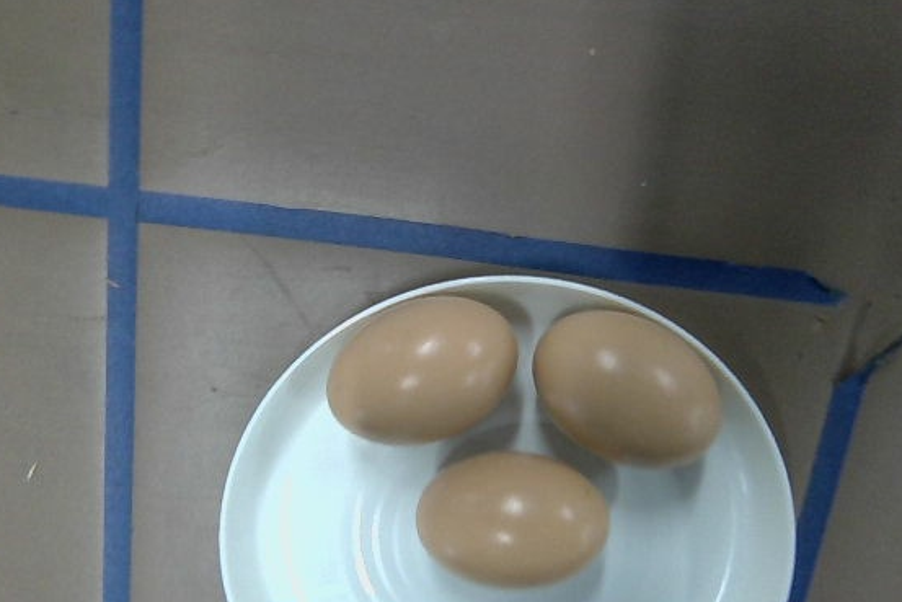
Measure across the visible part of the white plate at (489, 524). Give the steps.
Physical size ≈ 17.9 cm
Endpoints: (222, 524), (793, 524)
Size in the image = 793 - 222 = 571 px
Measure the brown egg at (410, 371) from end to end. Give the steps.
Physical size ≈ 5.6 cm
Endpoints: (327, 389), (517, 350)
Size in the image = √((517 - 327)² + (389 - 350)²) = 194 px
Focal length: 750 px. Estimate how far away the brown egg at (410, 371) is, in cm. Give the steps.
Distance = focal length · physical size / size in the image = 750 · 5.6 / 194 = 21.6 cm
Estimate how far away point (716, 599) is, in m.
0.25
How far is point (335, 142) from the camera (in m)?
0.23
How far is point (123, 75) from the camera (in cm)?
22.8
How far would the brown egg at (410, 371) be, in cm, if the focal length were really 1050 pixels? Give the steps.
Distance = focal length · physical size / size in the image = 1050 · 5.6 / 194 = 30.3 cm
